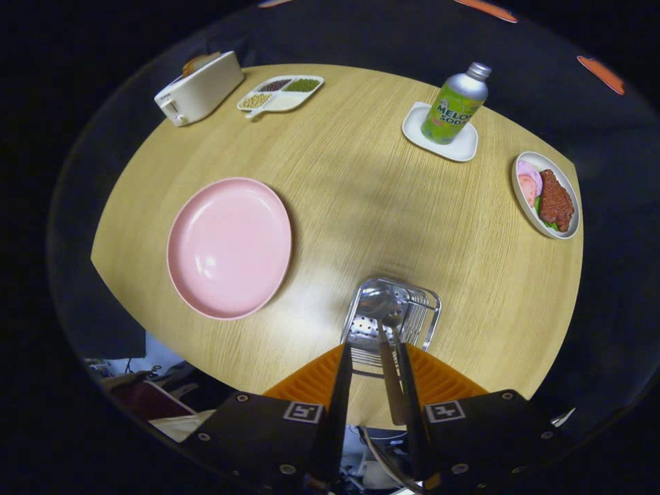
Q1. Tell me whether point (255, 359) is closer to the camera than point (469, 141). Answer yes or no.
A1. Yes

Q2. depth of point (326, 240)
Tell me briefly.
A2. The distance from the camera to point (326, 240) is 29.1 cm.

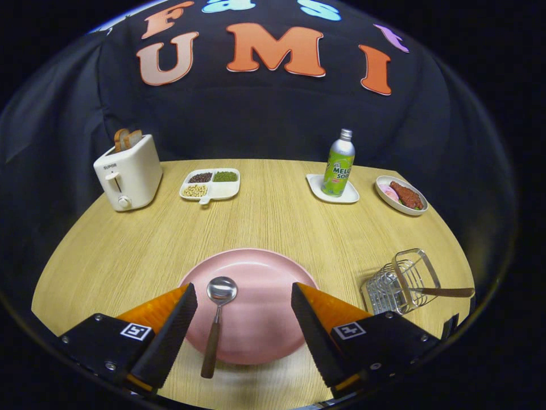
Q3. Tell me whether point (257, 347) is closer to the camera than point (189, 196). Answer yes or no.
A3. Yes

Q4. depth of point (343, 318)
Tell me briefly.
A4. The distance from the camera to point (343, 318) is 8.4 cm.

